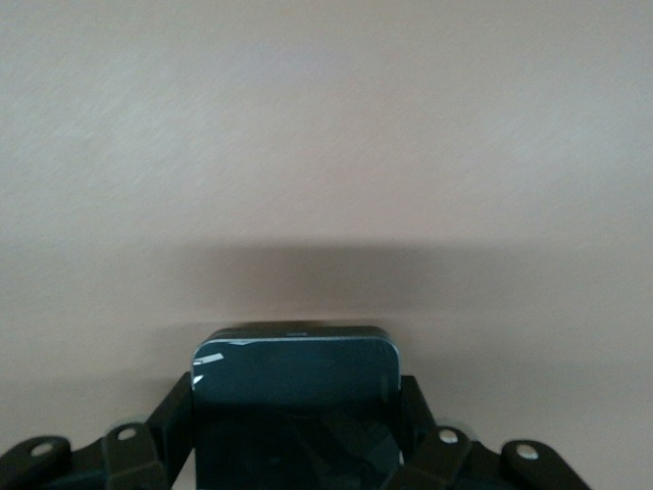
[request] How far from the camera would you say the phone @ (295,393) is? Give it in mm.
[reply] roughly 138 mm
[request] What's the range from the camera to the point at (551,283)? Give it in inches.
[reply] roughly 7.3 in
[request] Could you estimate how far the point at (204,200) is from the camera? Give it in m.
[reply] roughly 0.161 m
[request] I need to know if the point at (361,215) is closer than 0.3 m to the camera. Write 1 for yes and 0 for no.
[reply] 1
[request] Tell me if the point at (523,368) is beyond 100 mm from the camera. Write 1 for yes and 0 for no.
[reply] 1
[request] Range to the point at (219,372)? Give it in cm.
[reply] roughly 13.6 cm
